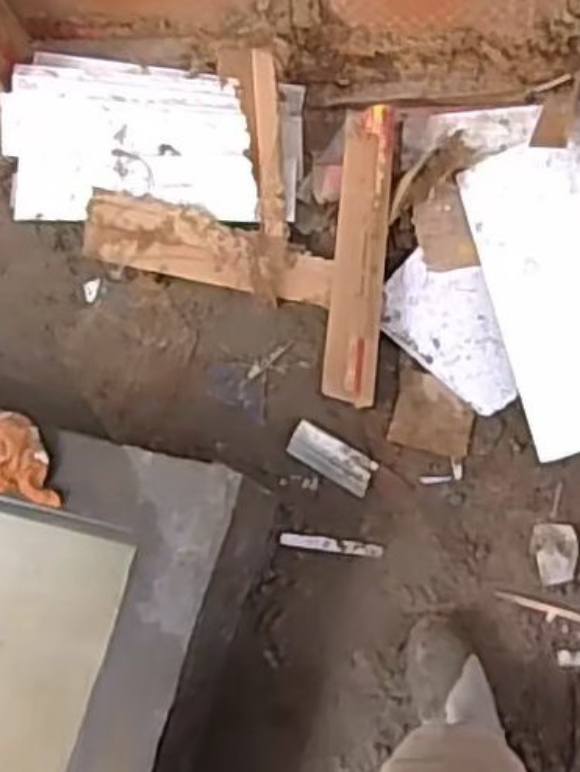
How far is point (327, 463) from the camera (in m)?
1.493
